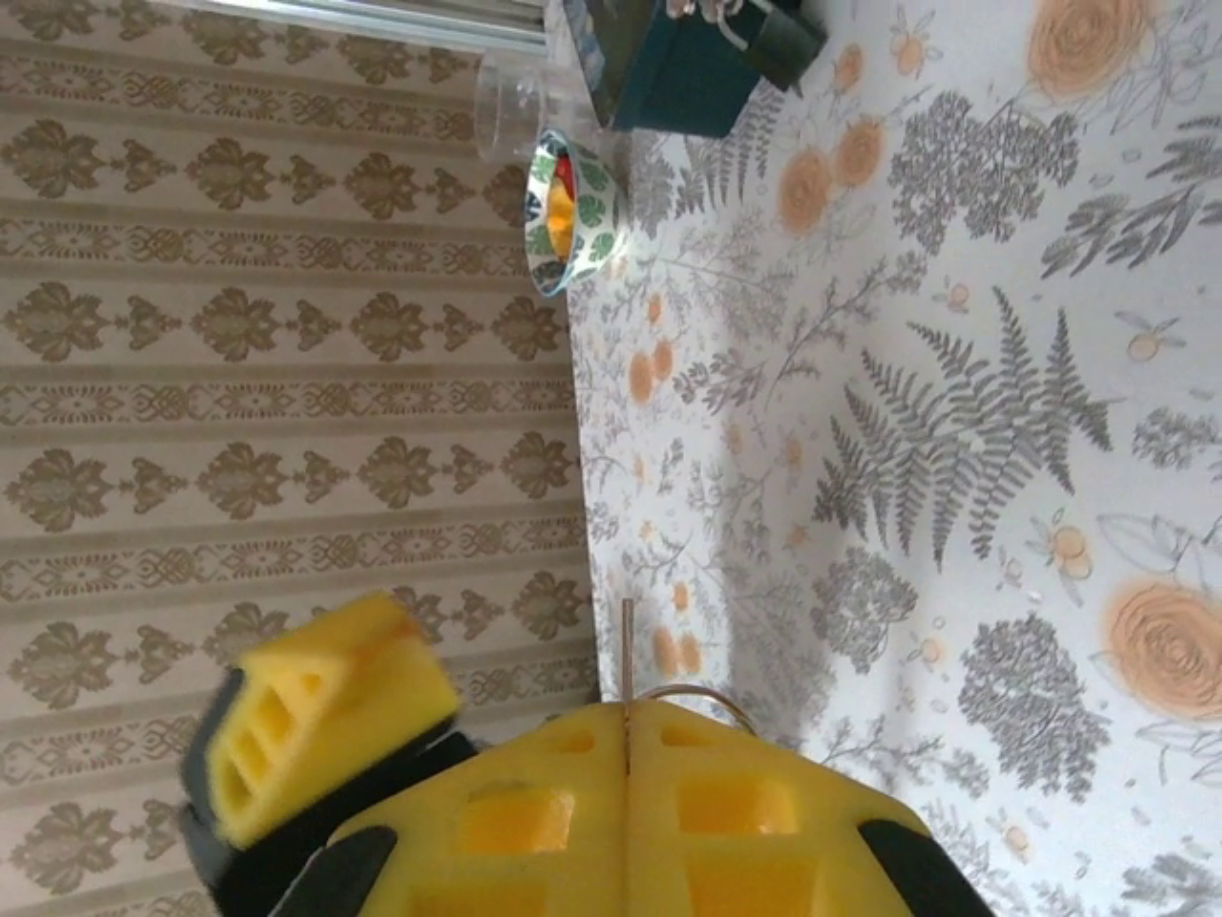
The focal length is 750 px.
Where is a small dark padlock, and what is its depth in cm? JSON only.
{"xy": [787, 46], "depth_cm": 35.0}
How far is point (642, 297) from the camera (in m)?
0.550
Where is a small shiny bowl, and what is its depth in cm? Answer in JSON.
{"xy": [600, 211], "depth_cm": 53.3}
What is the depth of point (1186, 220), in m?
0.211
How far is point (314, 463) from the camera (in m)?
0.687
